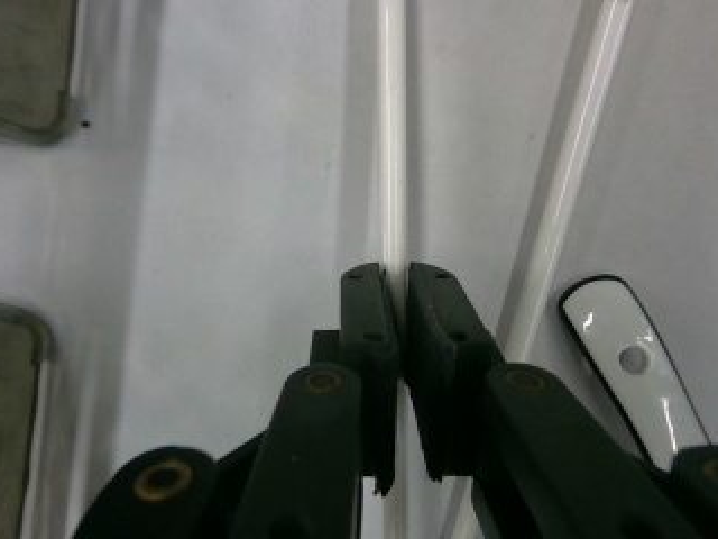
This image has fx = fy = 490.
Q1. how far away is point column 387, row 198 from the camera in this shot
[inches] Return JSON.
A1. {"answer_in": 4.9}

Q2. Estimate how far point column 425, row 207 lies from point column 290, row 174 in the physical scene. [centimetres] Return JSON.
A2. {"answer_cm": 3.6}

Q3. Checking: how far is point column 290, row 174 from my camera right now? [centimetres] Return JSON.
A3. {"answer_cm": 12.6}

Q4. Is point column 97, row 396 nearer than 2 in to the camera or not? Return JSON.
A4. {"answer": false}

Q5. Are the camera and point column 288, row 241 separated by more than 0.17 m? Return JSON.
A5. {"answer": false}

